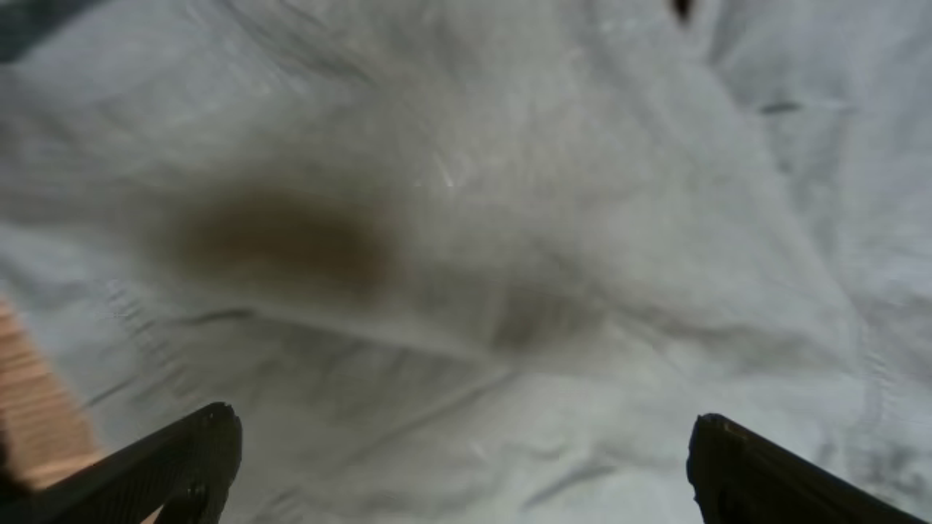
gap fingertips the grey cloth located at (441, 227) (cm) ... 11.9
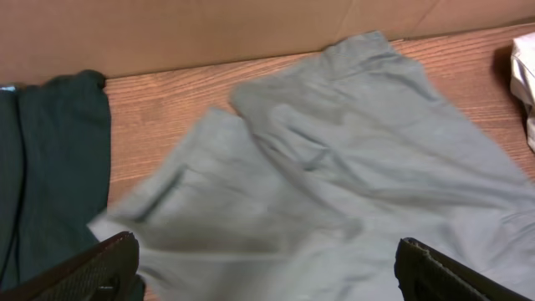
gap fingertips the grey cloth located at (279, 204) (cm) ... 31.0
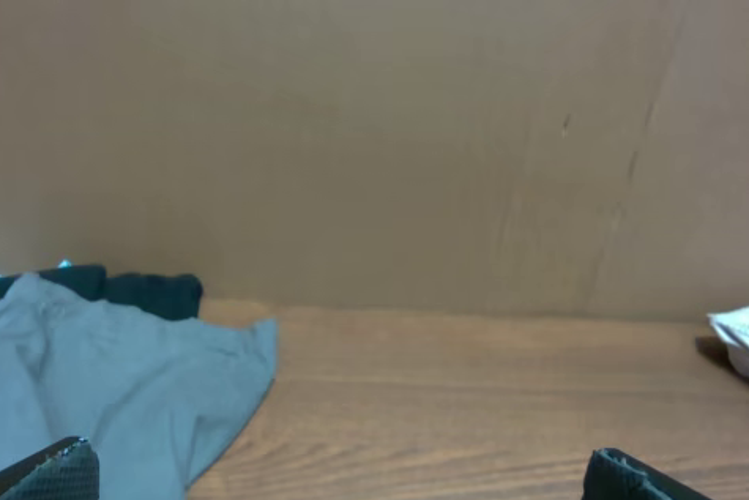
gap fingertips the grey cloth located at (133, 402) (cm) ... 37.8
